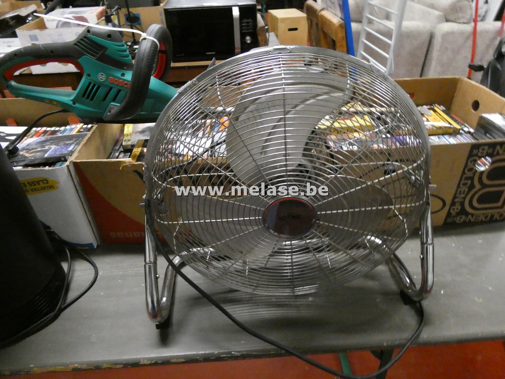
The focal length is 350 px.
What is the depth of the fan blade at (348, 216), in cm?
66.9
